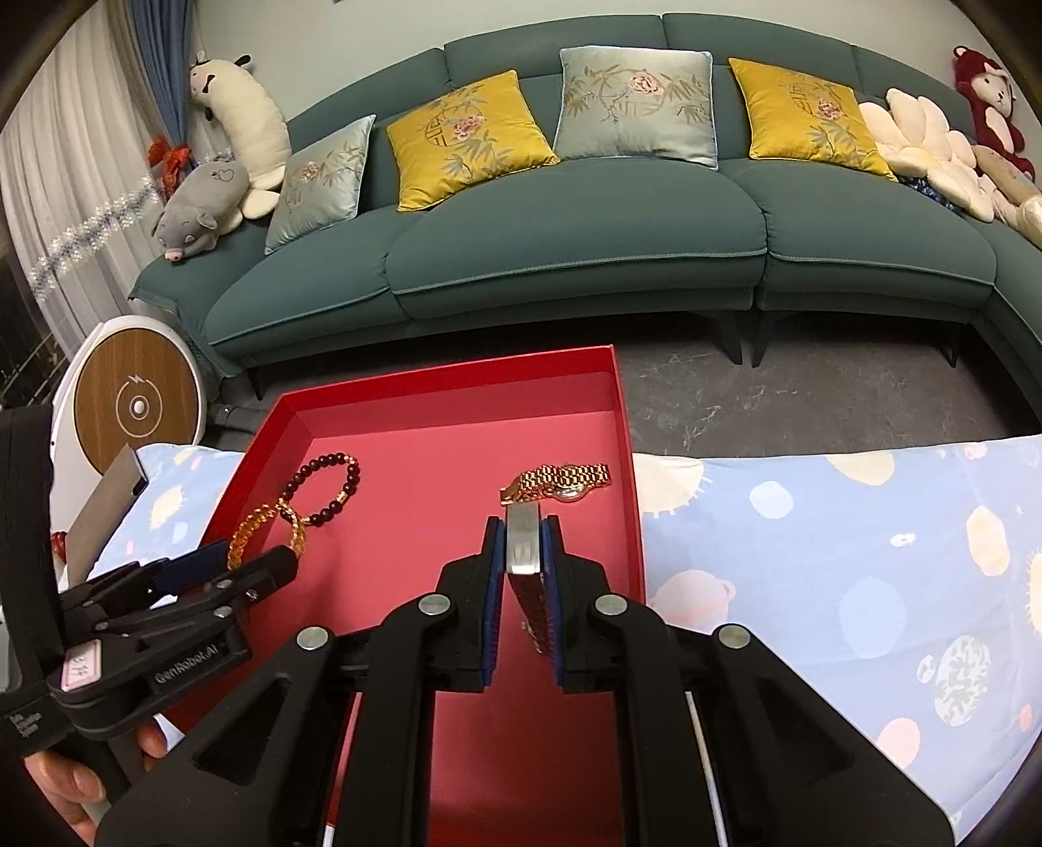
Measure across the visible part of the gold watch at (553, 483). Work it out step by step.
Real span: about 5.5 cm
Edges: (508, 485), (611, 482)
Span in the image = sqrt((611 - 508)^2 + (485 - 482)^2) = 103 px
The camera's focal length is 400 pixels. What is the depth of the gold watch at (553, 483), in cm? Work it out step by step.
Depth = focal length * real span / span in the image = 400 * 5.5 / 103 = 21.4 cm
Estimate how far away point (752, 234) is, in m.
0.530
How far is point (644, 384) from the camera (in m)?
0.811
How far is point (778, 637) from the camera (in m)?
0.128
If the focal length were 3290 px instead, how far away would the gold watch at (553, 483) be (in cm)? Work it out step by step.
Depth = focal length * real span / span in the image = 3290 * 5.5 / 103 = 175.7 cm
